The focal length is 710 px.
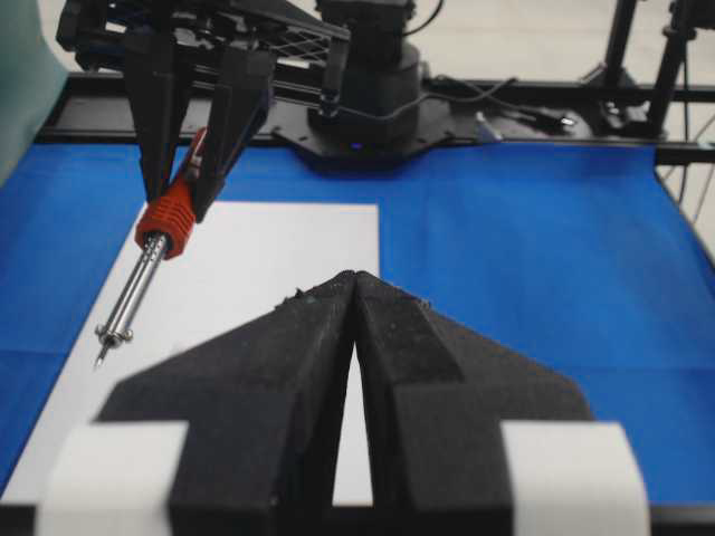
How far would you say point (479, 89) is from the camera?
2.878 feet

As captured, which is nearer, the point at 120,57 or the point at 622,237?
the point at 120,57

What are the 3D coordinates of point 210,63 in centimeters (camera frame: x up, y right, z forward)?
(9.5, -6.4, 33.9)

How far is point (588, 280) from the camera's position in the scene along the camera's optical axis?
0.594m

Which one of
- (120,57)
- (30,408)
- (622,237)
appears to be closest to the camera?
(120,57)

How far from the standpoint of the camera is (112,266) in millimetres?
598

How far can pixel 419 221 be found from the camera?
0.662 meters

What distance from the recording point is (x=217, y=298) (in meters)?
0.563

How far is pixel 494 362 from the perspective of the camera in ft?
0.230

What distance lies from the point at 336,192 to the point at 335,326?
2.017ft

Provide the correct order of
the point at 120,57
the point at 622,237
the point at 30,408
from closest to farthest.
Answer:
1. the point at 120,57
2. the point at 30,408
3. the point at 622,237

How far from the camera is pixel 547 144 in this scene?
77.4cm

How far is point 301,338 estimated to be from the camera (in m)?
0.079

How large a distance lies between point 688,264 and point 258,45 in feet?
1.473

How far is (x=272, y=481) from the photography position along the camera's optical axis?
0.049m

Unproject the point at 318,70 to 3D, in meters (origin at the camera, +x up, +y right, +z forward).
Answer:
(0.098, -0.013, 0.361)

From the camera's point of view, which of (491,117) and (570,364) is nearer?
(570,364)

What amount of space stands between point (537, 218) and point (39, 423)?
458 millimetres

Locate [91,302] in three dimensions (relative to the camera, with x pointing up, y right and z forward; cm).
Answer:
(-3.1, -20.0, 56.0)

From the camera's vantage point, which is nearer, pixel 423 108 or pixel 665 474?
pixel 665 474

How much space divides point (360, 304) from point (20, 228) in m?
0.613

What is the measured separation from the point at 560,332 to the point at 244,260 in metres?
0.263

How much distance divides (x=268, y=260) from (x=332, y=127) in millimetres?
227
